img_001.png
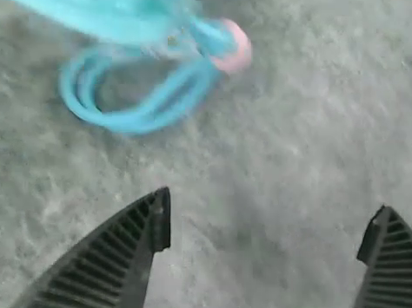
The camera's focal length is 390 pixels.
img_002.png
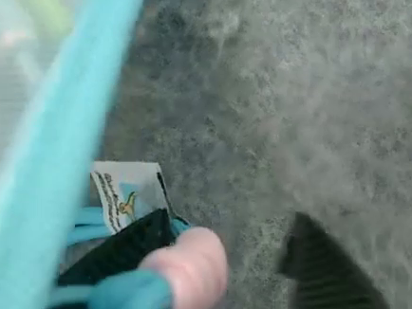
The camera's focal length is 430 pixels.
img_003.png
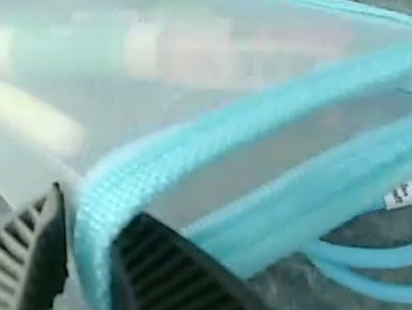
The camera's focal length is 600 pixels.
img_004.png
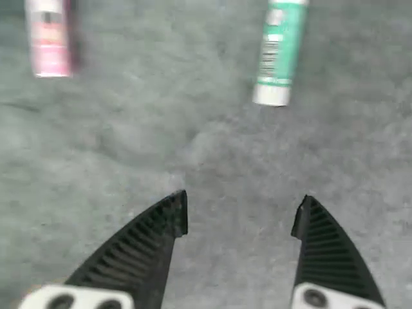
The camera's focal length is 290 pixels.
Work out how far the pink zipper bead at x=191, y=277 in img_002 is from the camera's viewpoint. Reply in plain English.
Somewhere near 3.9 inches.
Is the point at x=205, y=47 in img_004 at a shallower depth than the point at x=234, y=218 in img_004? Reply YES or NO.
YES.
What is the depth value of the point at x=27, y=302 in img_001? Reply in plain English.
That's 3.2 inches.
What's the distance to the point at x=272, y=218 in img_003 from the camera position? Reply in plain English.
5.2 inches from the camera.
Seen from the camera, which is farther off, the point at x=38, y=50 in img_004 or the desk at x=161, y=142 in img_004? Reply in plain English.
My answer is the desk at x=161, y=142 in img_004.
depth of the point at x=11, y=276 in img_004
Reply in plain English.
Around 9.4 inches.
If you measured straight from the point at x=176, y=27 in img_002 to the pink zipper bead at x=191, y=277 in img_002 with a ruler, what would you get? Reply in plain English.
I'd say 4.1 inches.
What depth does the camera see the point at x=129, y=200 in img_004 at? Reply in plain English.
Around 8.8 inches.
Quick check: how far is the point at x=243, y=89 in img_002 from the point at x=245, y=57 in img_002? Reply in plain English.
Just about 0.5 inches.
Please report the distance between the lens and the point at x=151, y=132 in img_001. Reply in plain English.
It's about 7.9 inches away.
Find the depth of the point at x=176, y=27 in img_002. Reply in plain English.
Around 6.7 inches.
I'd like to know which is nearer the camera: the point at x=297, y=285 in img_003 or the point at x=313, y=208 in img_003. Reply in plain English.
The point at x=313, y=208 in img_003 is closest.
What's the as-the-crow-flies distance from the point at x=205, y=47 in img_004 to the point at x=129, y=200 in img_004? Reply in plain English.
It's about 4.9 inches.
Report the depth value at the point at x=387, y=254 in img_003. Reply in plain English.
The depth is 8.1 inches.
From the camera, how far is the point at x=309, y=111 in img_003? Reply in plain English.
Roughly 4.9 inches.
